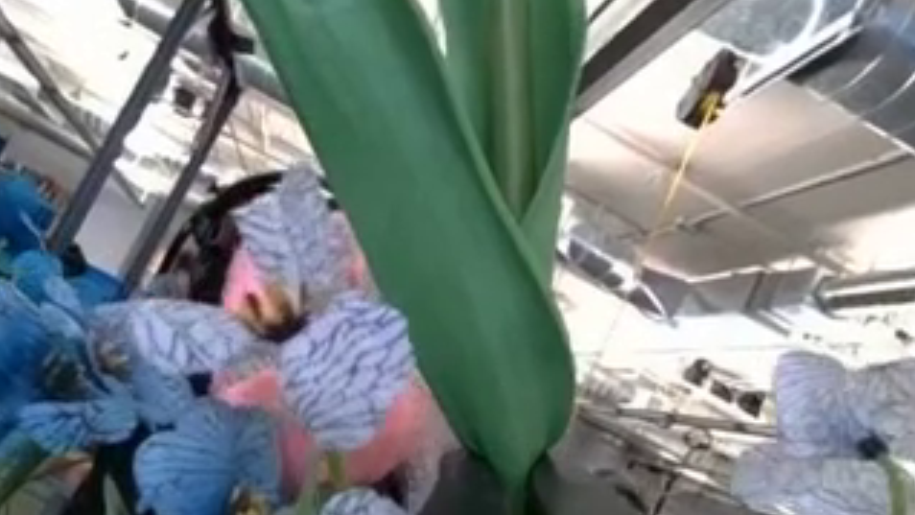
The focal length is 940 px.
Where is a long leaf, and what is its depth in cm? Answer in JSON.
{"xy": [346, 38], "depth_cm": 9.8}
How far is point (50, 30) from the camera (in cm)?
505.9
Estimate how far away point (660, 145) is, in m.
4.351
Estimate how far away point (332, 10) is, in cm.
9.7
